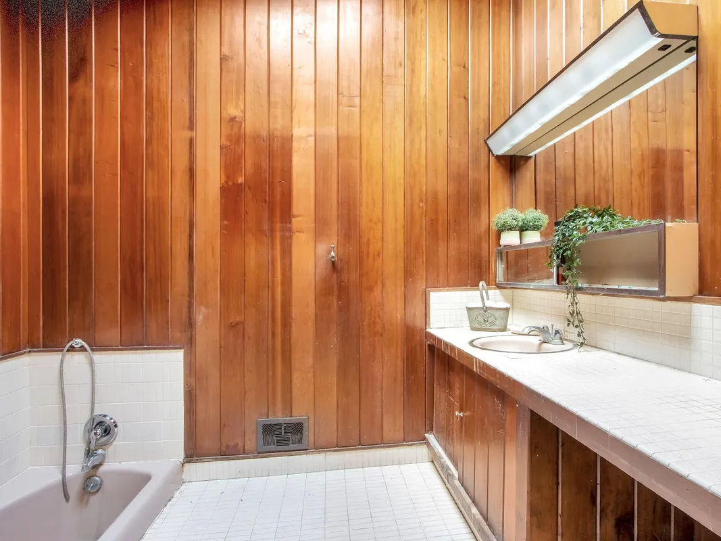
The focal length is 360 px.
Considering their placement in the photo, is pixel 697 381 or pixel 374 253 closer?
pixel 697 381

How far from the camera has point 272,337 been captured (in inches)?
80.6

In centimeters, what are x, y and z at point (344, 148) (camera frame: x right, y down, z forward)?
(-9, -70, 209)

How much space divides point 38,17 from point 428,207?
223cm

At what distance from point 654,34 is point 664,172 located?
0.43 m

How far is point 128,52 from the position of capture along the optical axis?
197 centimetres

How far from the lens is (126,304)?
6.45ft

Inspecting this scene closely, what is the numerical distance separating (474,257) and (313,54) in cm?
149

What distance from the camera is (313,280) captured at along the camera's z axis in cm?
207

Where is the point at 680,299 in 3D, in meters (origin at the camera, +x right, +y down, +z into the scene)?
(1.05, 0.10, 1.14)

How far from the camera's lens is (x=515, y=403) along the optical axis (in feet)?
3.78

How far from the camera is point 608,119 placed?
4.83 feet

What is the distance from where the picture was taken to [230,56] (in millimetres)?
2020

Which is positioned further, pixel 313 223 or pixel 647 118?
pixel 313 223

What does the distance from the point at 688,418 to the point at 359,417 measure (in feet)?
5.27

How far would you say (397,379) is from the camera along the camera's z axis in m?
2.13

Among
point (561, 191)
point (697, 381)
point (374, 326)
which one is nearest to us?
point (697, 381)

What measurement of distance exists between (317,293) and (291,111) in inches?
40.6

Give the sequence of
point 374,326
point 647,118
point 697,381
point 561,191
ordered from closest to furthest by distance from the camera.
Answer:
point 697,381 → point 647,118 → point 561,191 → point 374,326

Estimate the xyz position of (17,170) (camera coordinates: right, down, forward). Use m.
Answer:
(-1.67, -0.49, 1.87)

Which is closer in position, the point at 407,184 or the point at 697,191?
the point at 697,191

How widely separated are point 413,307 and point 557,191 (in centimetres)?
99

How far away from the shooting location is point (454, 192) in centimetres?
217
